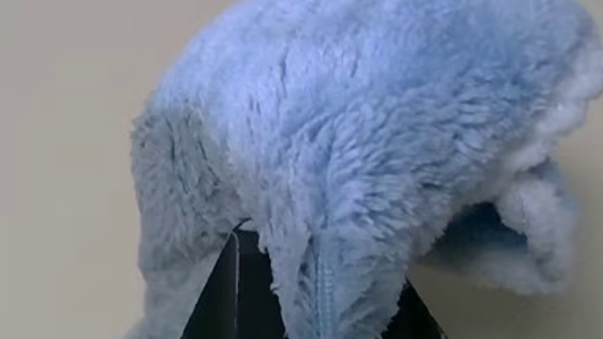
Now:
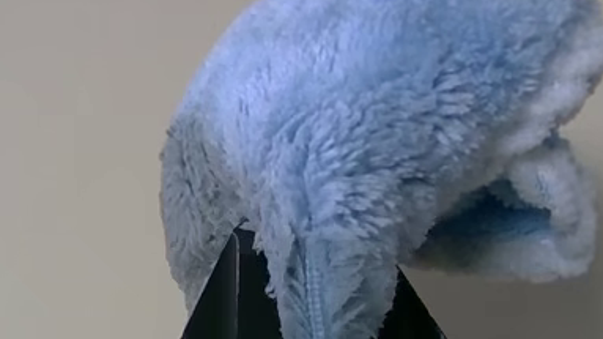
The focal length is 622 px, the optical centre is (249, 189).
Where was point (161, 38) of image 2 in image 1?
out of view
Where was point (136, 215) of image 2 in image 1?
out of view
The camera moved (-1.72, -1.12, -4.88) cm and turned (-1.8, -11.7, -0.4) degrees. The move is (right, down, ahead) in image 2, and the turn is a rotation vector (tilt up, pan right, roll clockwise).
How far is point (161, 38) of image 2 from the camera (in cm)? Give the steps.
In image 1: out of view, so can't triangulate
Depth: about 39.5 cm
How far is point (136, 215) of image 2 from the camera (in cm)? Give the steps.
In image 1: out of view, so can't triangulate
Depth: about 31.1 cm
